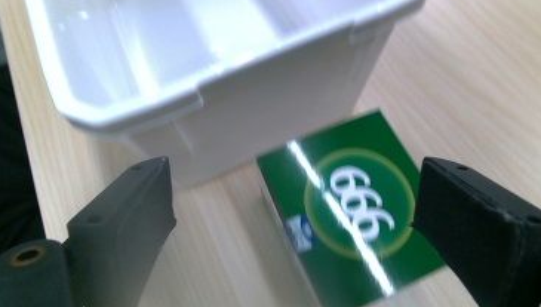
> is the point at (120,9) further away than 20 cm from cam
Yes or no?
Yes
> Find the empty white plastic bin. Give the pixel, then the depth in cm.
(203,58), 28.7 cm
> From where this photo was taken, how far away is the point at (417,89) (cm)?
26.8 cm
